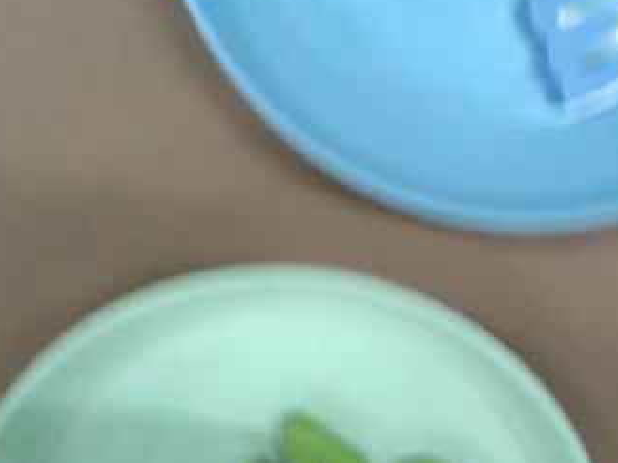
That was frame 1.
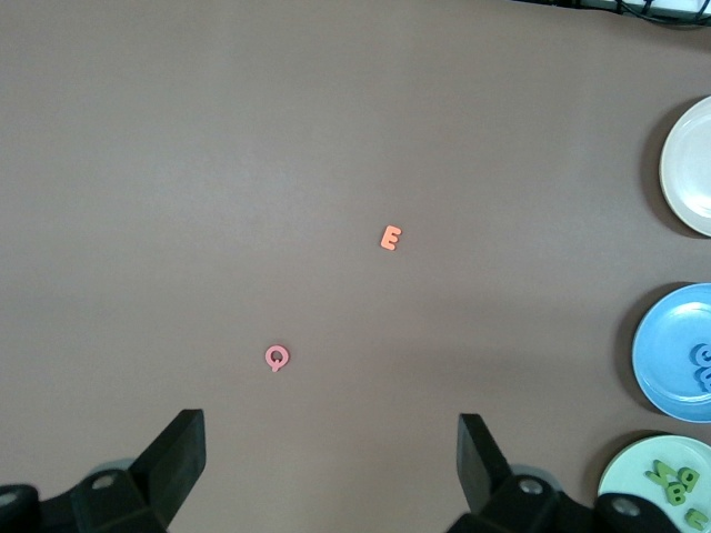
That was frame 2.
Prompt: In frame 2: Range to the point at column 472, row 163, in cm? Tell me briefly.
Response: That's 60.5 cm.

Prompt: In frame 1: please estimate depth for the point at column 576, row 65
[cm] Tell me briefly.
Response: Somewhere near 20.7 cm.

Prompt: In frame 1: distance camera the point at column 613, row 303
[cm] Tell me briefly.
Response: Roughly 22.1 cm from the viewpoint.

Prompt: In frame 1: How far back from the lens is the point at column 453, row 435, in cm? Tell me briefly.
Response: That's 22.1 cm.

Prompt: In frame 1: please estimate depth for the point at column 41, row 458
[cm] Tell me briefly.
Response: Close to 22.4 cm.

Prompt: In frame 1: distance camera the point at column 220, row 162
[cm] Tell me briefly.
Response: Roughly 22.7 cm from the viewpoint.

